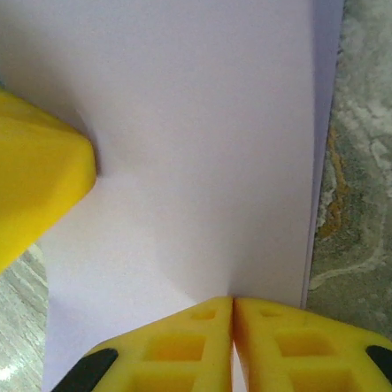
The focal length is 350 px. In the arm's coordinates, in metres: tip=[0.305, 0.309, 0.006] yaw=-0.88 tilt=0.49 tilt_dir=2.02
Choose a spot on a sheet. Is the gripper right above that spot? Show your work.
Sheet: pixel (179, 126)
Where the gripper would land: (244, 311)
Gap right in the image ≈ -0.014 m
Gap up in the image ≈ 0.049 m
Image right, in the arm's axes = (cos(yaw), sin(yaw)) = (cos(-0.88), sin(-0.88)) = (0.637, -0.771)
Image up, in the arm's axes = (-sin(yaw), cos(yaw)) = (0.771, 0.637)
Move = gap right × image right + gap up × image up = -0.014 × (0.637, -0.771) + 0.049 × (0.771, 0.637) = (0.029, 0.042) m
New position = tip + move = (0.305, 0.309) + (0.029, 0.042) = (0.334, 0.351) m
Length of the move = √(0.029² + 0.042²) = 0.051 m
Lined up (within 0.02 m)? 0.051 ≥ 0.02, so no
